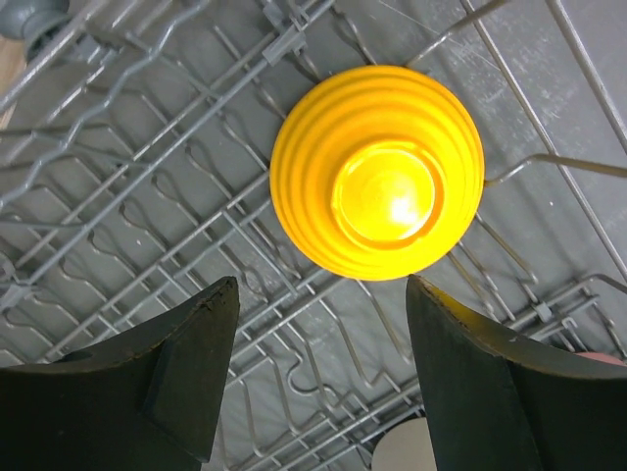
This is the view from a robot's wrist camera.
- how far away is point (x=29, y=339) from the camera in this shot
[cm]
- 27.3 cm from the camera.
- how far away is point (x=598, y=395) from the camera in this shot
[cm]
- 4.6 cm from the camera.
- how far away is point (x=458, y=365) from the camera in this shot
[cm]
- 9.1 cm from the camera.
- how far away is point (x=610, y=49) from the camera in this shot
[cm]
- 21.5 cm from the camera.
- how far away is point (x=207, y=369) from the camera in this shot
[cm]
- 11.1 cm from the camera.
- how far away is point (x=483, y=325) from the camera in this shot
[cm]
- 9.4 cm from the camera.
